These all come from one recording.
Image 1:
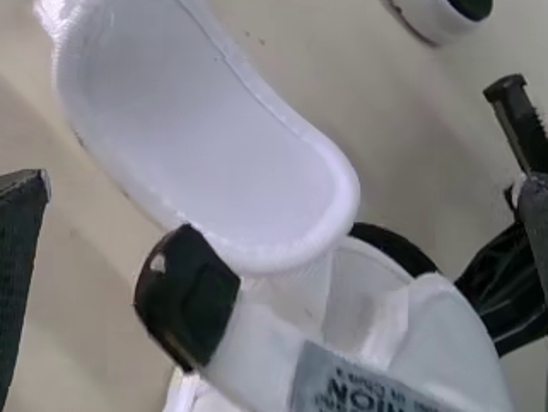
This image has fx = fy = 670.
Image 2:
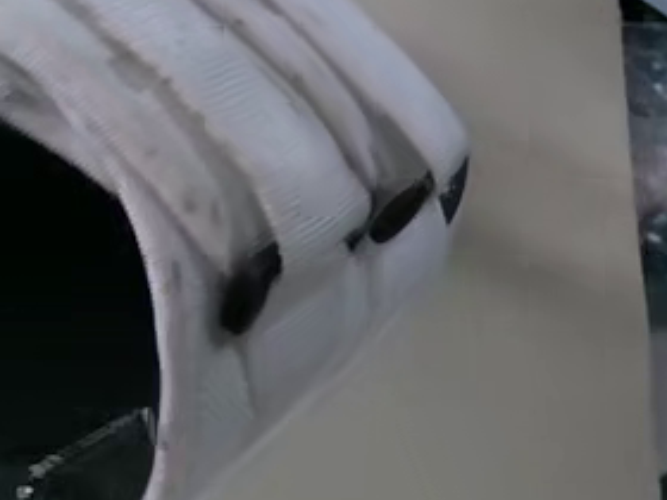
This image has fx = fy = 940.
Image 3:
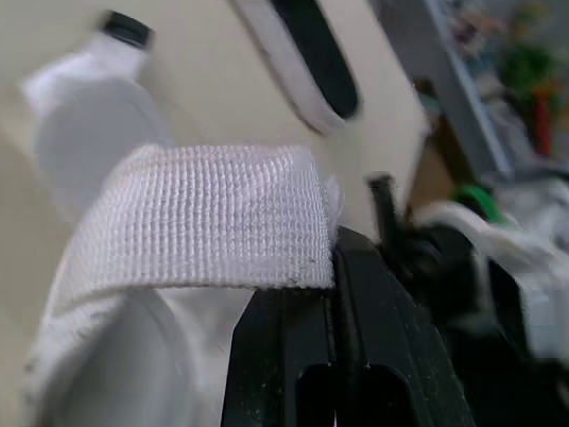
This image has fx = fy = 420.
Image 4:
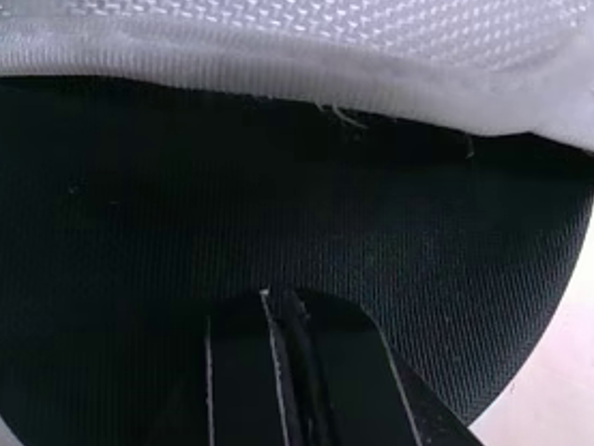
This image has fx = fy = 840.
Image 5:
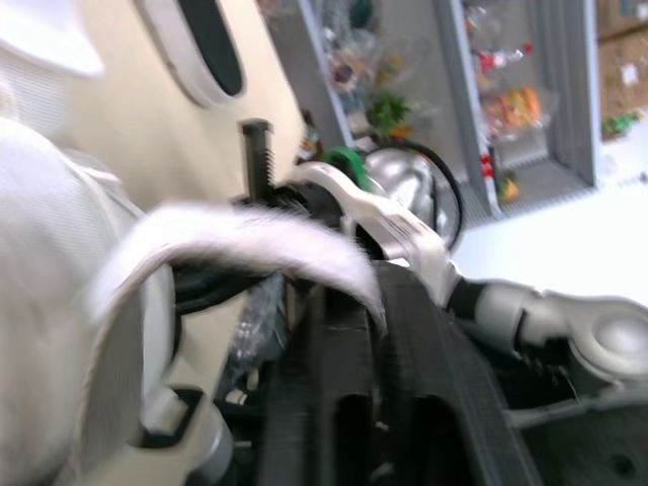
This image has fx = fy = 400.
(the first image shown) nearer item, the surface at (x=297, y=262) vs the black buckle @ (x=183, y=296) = the black buckle @ (x=183, y=296)
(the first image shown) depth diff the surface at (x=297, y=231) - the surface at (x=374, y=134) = -5 inches
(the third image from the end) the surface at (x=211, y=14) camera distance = 10 inches
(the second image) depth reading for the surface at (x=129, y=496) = 4 inches
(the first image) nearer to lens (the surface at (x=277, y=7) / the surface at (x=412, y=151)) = the surface at (x=277, y=7)
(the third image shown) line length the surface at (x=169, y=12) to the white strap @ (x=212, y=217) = 8 inches
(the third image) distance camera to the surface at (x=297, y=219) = 3 inches
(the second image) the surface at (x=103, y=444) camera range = 3 inches
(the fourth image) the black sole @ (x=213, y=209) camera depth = 4 inches
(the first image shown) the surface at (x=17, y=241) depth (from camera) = 4 inches
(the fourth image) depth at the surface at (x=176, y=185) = 4 inches
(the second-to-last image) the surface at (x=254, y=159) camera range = 4 inches
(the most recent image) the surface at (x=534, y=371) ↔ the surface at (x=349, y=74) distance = 45 inches
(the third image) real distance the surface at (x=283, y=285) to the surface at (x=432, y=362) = 1 inch
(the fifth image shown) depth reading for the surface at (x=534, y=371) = 12 inches
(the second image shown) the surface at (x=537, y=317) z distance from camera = 9 inches
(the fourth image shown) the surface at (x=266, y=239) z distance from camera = 4 inches
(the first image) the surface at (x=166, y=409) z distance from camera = 6 inches
